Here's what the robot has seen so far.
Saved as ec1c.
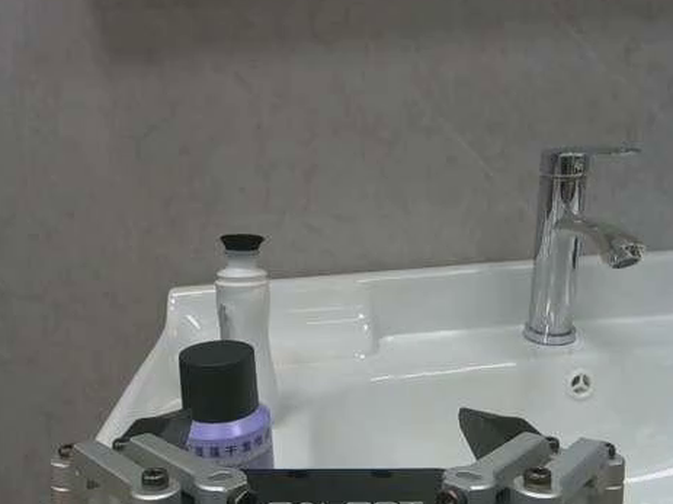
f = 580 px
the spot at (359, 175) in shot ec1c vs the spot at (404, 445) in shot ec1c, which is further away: spot at (359, 175) in shot ec1c
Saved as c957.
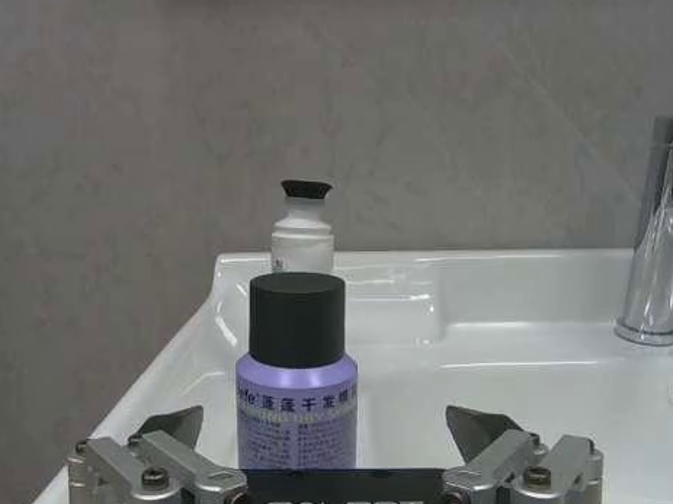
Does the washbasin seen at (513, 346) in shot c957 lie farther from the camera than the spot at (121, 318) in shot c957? No.
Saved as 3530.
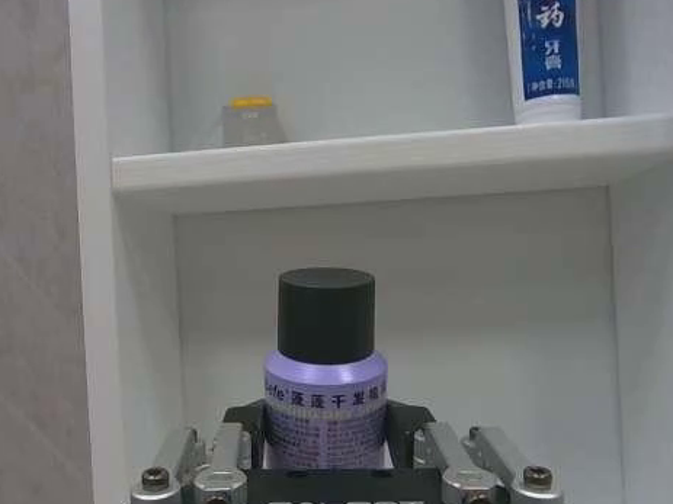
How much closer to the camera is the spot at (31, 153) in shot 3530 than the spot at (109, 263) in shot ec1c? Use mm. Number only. 242
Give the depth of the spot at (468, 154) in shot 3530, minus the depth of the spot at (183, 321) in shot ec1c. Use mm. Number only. -313
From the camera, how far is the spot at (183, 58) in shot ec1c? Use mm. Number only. 599
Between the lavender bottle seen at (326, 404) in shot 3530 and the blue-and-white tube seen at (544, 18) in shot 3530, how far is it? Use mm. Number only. 245
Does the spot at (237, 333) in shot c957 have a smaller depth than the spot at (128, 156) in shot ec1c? Yes.
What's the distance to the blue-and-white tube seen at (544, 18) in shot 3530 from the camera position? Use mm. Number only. 313
